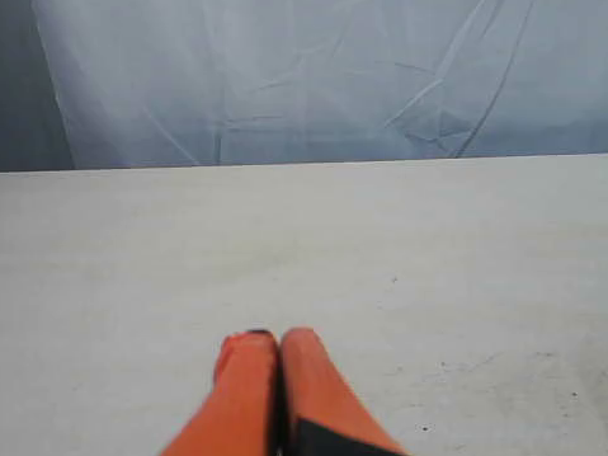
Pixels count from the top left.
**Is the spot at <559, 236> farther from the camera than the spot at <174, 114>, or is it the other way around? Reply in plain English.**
the spot at <174, 114>

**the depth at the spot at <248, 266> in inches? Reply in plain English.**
Depth: 20.4 in.

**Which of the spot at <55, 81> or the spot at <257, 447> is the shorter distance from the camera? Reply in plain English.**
It's the spot at <257, 447>.

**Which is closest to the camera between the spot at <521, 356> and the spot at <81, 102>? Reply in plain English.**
Going with the spot at <521, 356>.

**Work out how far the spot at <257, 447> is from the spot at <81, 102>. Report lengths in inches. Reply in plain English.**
28.2 in or so.

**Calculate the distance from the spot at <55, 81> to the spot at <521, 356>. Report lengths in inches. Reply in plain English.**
Roughly 22.8 in in a straight line.

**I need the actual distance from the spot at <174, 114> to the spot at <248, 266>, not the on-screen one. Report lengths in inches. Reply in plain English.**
Around 11.3 in.

